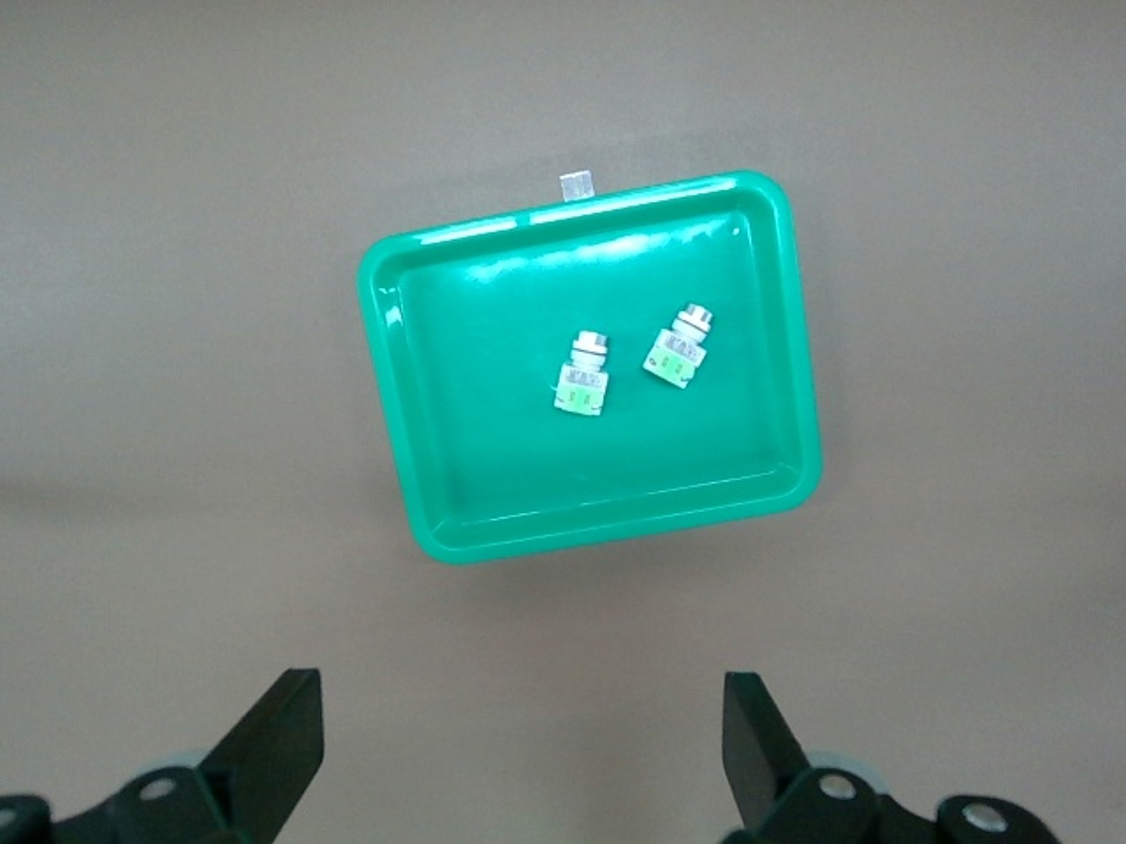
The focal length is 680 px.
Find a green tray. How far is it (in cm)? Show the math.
Pixel: (475, 308)
Edge pixels: (384, 408), (805, 333)
Span in pixels = √((805 − 384)² + (408 − 333)²) = 428 px
Actual span ≈ 33.0 cm
Distance from the camera = focal length × actual span ÷ span in pixels = 680 × 33.0 ÷ 428 = 52.4 cm
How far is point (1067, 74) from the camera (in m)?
0.510
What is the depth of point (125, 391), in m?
0.564
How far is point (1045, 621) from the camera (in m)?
0.583
